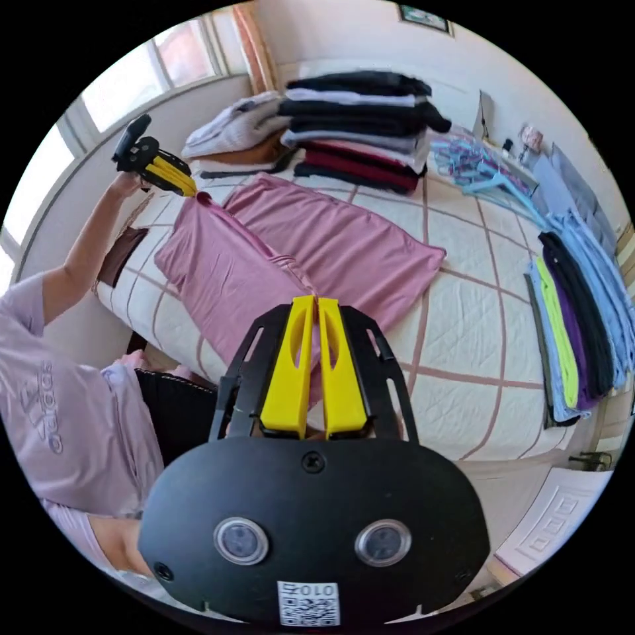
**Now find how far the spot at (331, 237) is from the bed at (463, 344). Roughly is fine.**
0.32 m

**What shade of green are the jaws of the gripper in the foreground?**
The jaws of the foreground gripper are not green; they are yellow.

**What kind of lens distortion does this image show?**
It shows strong fisheye distortion, with a circular view surrounded by black corners.

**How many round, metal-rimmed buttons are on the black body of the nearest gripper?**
There are two round, metal-rimmed buttons.

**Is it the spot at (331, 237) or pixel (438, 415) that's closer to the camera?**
Pixel (438, 415)

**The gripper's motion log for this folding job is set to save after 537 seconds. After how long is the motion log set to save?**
The motion log is set to save after 537 seconds.

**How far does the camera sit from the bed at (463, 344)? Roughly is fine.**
0.26 m

